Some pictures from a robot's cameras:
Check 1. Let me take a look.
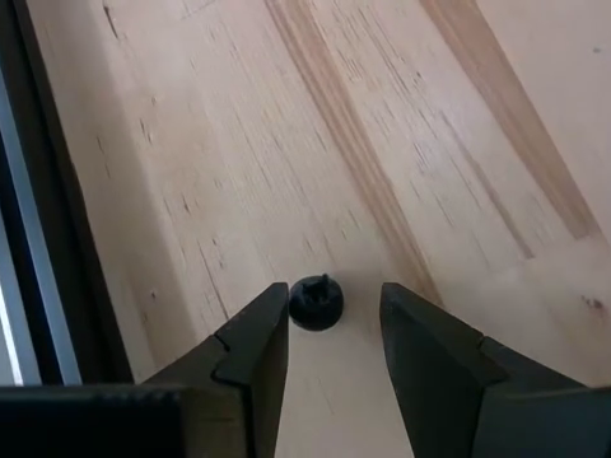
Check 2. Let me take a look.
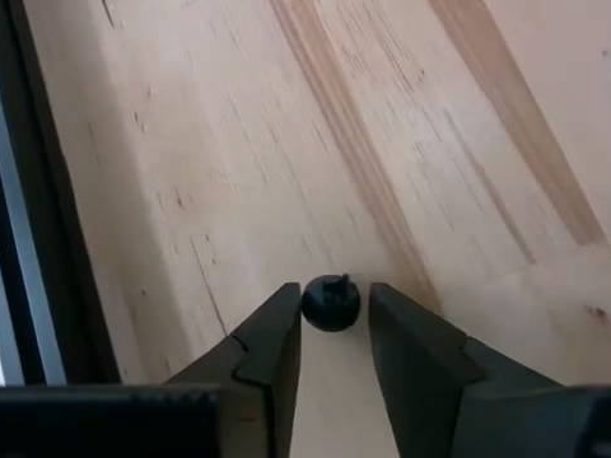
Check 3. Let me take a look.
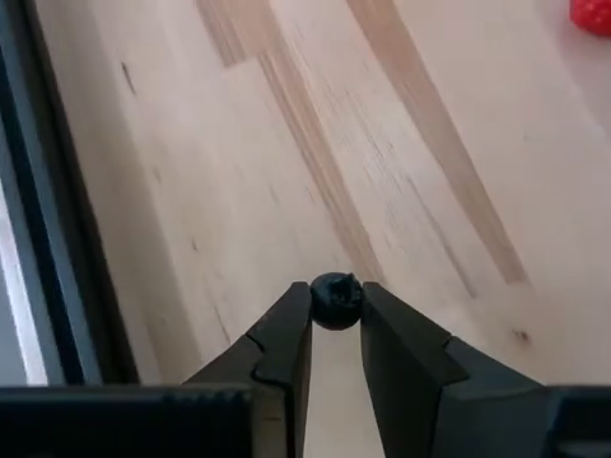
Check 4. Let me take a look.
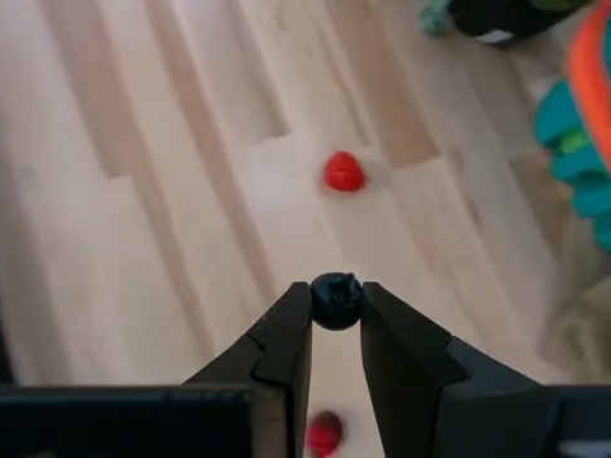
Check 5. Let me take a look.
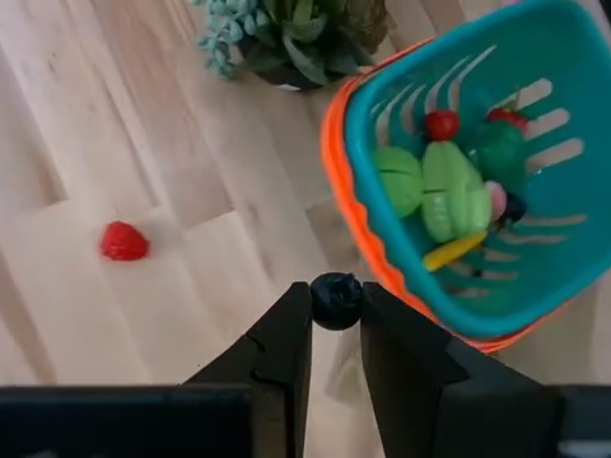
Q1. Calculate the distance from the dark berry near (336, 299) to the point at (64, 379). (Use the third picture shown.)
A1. 99 mm

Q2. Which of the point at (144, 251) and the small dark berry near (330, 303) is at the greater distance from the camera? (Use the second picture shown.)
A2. The point at (144, 251)

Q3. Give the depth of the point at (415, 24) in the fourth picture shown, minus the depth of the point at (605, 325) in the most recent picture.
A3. -71 mm

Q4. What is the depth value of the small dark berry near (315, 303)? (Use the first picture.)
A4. 110 mm

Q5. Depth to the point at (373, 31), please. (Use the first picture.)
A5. 124 mm

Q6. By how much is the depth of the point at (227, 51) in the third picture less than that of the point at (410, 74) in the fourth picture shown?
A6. 122 mm

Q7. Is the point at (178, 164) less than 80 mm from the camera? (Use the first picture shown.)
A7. No

